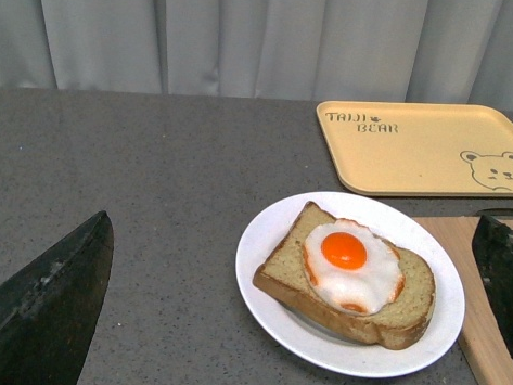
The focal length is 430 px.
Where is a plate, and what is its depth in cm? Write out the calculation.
Pixel: (306, 337)
Endpoints: (244, 231), (456, 337)
Span in the image = √((456 − 244)² + (337 − 231)²) = 237 px
Physical span ≈ 19.9 cm
Depth = focal length × physical span ÷ span in the image = 430 × 19.9 ÷ 237 = 36.1 cm
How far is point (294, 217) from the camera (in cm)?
44.3
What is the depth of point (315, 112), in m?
0.713
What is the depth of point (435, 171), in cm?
58.5
